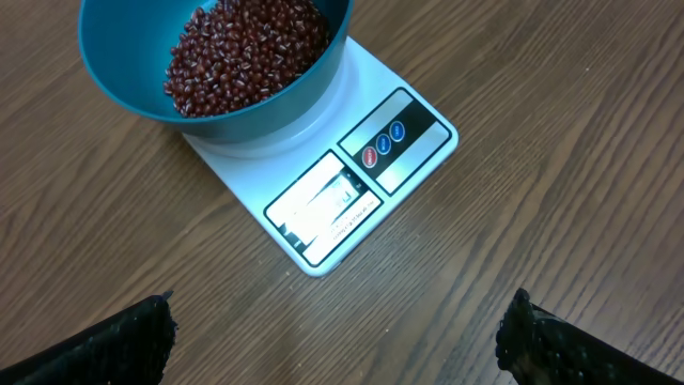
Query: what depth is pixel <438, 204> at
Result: 257 mm
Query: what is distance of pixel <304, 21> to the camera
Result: 246 mm
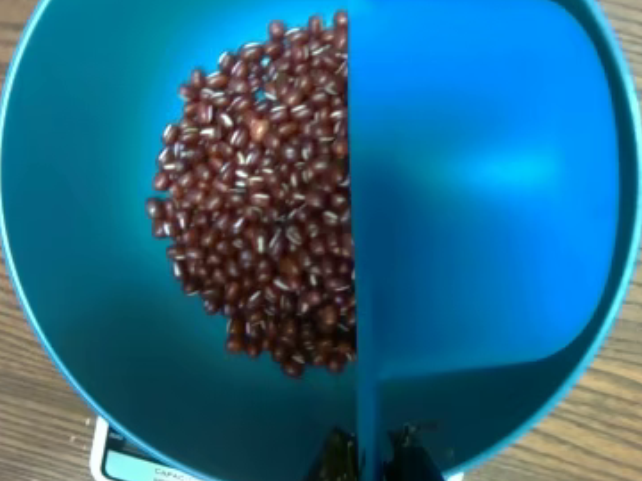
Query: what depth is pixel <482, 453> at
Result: 145 mm
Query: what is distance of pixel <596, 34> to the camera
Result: 137 mm
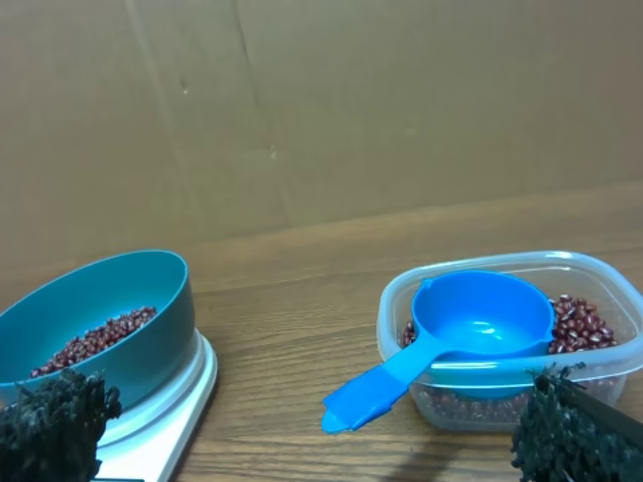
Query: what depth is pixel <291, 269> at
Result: 536 mm
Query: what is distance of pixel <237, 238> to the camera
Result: 663 mm
